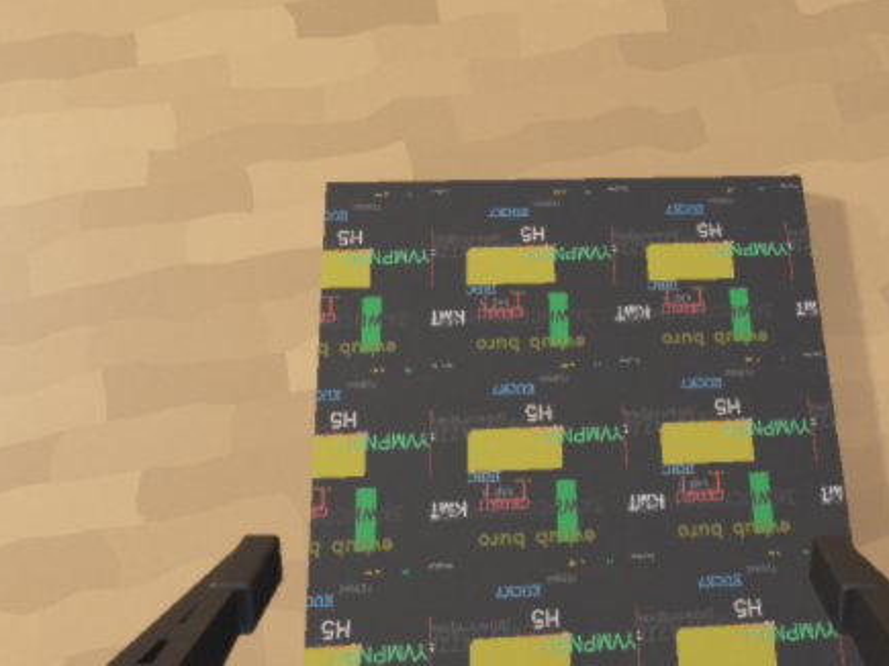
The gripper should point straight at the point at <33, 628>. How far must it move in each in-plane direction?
It needs 15.3 cm to the left and 7.8 cm down.
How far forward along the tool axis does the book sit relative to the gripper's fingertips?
11.4 cm forward.
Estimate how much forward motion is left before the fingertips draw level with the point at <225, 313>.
About 14.0 cm along the axis.
